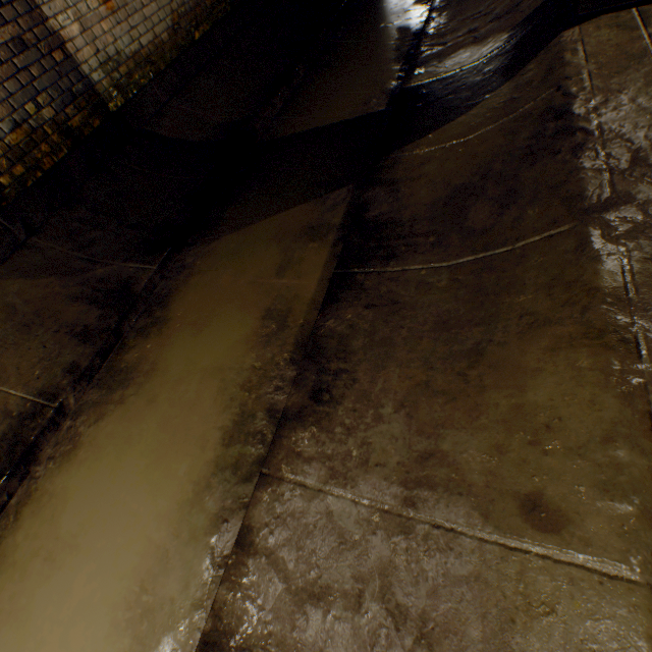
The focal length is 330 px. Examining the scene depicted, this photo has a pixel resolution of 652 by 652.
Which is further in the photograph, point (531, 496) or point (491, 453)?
point (491, 453)

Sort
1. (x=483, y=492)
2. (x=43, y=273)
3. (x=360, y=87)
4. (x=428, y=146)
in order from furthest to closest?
1. (x=360, y=87)
2. (x=43, y=273)
3. (x=428, y=146)
4. (x=483, y=492)

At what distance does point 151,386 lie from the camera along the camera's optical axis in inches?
87.2

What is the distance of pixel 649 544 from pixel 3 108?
4.91 metres

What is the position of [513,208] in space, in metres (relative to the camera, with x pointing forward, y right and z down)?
(1.72, 0.99, -0.62)

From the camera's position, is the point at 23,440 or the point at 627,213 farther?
the point at 23,440

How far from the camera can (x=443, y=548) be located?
1.09m

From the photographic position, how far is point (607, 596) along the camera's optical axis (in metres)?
0.79

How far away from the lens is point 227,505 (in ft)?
5.32

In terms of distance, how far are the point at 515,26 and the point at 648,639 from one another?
13.5 ft

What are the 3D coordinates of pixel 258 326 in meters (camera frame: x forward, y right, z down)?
(2.24, -0.46, 0.00)

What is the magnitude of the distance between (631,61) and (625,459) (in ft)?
7.66

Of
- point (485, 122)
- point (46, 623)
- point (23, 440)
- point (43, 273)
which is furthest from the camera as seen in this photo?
point (43, 273)

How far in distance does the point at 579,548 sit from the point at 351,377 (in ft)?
3.32

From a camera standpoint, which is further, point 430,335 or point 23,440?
point 23,440

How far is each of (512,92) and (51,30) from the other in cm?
428

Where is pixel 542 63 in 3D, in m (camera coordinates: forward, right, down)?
(2.26, 1.50, -1.82)

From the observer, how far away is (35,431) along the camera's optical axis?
83.6 inches

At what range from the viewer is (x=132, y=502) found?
1.78 m

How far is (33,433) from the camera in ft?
6.95

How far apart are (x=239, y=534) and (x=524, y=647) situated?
106 centimetres

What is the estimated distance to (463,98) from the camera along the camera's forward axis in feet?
9.01

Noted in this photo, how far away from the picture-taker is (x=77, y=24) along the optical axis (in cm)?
338
